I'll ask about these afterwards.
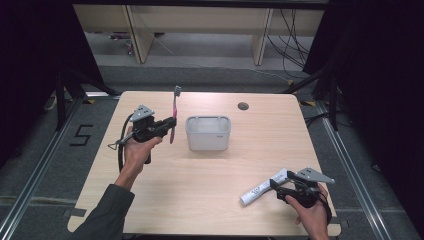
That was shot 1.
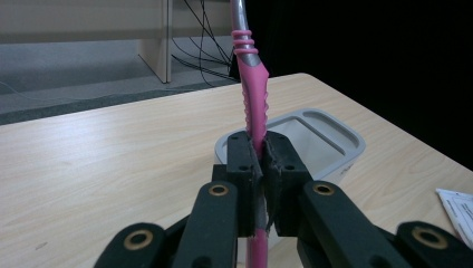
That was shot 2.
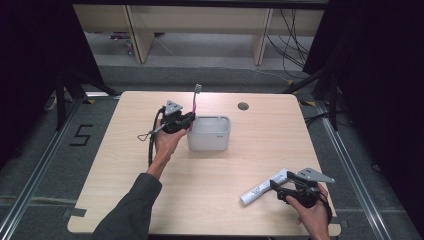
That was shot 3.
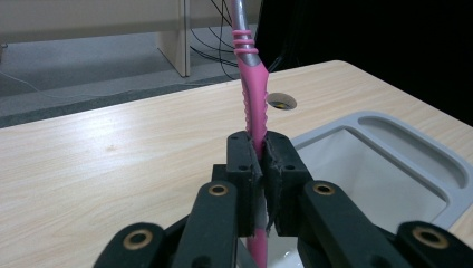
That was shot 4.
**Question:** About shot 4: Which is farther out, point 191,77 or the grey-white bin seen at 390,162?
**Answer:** point 191,77

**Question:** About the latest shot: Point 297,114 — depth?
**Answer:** ~14.6 inches

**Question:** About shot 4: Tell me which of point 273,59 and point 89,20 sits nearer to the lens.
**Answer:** point 89,20

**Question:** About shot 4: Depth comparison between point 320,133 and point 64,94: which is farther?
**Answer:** point 64,94

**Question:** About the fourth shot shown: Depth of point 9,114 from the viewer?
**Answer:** ~48.0 inches

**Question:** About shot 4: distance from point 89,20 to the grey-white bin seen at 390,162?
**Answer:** ~58.2 inches

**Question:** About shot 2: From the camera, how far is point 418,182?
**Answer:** ~15.7 inches

